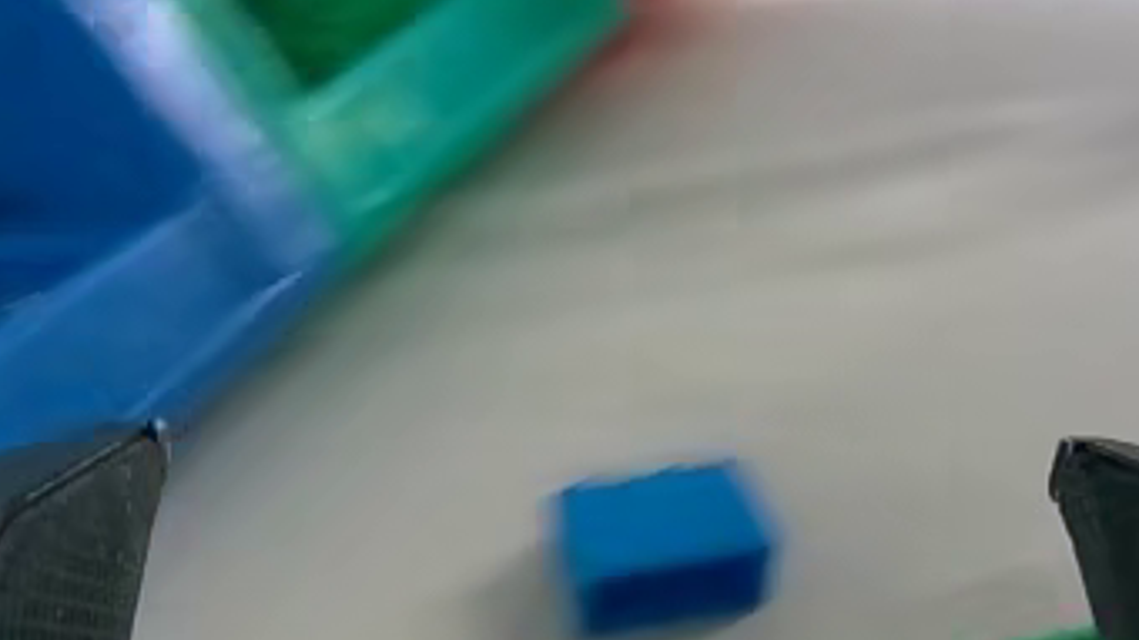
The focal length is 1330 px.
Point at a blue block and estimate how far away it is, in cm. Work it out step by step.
Location: (668, 547)
Edge pixels: (562, 564), (771, 532)
Size in the image = √((771 − 562)² + (564 − 532)²) = 211 px
True size ≈ 3.2 cm
Depth = focal length × true size ÷ size in the image = 1330 × 3.2 ÷ 211 = 20.2 cm
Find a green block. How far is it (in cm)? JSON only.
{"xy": [437, 11], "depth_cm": 27.2}
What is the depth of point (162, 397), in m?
0.202
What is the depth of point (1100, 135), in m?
0.319
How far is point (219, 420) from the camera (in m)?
0.250
